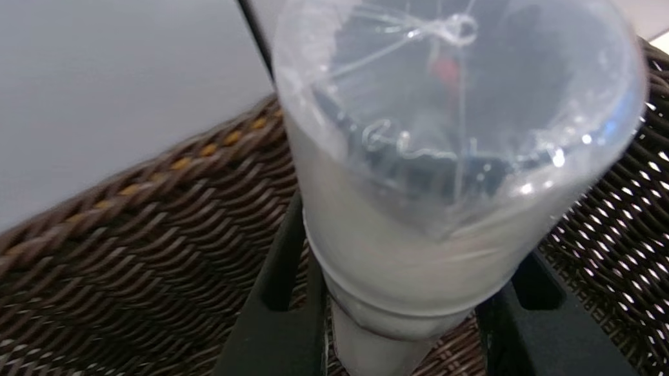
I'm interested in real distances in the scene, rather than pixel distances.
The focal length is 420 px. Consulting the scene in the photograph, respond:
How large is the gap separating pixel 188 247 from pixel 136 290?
0.097 feet

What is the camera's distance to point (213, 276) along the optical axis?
194 millimetres

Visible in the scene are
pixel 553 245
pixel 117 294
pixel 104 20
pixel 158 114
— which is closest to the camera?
pixel 104 20

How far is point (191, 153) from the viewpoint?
0.156m

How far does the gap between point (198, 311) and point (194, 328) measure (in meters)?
0.014

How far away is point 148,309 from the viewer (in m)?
0.190

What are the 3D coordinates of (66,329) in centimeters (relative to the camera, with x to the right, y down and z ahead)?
(-11.0, 5.8, 17.5)

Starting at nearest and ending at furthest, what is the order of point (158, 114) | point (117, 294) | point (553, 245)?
point (158, 114) < point (117, 294) < point (553, 245)

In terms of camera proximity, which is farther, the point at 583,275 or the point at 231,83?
the point at 583,275

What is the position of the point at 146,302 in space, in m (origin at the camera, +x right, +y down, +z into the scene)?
(-0.083, 0.051, 0.186)

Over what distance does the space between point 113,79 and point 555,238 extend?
0.201 metres

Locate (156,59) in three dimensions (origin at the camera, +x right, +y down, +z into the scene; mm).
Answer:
(-56, -41, 136)

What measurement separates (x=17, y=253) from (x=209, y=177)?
0.222 feet

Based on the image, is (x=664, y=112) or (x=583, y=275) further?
(x=583, y=275)

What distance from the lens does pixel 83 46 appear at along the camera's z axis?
0.407ft

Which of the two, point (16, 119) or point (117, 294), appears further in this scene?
point (117, 294)

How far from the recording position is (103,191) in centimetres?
15.3

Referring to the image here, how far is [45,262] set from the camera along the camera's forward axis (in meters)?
0.151

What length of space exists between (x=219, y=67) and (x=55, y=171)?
6.7 centimetres

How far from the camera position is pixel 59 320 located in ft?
0.559

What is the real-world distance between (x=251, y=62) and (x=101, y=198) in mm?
72

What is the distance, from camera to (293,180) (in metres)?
0.178

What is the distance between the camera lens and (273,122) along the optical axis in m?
0.160
